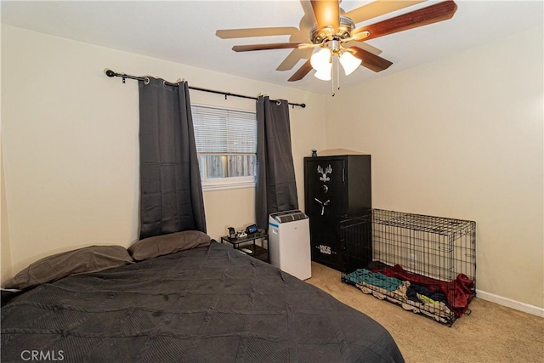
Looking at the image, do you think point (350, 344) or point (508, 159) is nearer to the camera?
point (350, 344)

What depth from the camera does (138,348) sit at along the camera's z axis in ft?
3.81

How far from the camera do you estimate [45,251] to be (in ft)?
6.97

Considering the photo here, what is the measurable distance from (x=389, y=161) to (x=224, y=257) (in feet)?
8.02

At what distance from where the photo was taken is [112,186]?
95.1 inches

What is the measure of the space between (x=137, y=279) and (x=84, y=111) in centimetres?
156

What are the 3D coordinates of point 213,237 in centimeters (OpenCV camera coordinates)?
(-70, 68, 308)

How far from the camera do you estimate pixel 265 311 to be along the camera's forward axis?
1.41 meters

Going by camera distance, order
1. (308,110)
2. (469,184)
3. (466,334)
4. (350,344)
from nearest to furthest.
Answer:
(350,344) → (466,334) → (469,184) → (308,110)

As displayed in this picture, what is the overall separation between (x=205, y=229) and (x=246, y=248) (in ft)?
2.07

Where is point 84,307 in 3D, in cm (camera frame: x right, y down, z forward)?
(-108, 73, 147)

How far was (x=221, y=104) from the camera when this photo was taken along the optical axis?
3.08 m

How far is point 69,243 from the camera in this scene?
2221 millimetres

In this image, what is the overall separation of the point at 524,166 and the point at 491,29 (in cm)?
125

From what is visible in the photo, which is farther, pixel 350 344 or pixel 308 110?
pixel 308 110

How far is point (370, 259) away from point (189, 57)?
334cm

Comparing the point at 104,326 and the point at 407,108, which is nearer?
the point at 104,326

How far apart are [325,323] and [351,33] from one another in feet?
5.30

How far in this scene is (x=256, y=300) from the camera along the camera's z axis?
1.53 metres

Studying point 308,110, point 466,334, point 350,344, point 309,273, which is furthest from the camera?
point 308,110

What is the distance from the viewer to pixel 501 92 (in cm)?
244

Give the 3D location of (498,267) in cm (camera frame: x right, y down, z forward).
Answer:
(225, 85, 253)

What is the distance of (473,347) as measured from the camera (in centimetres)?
194
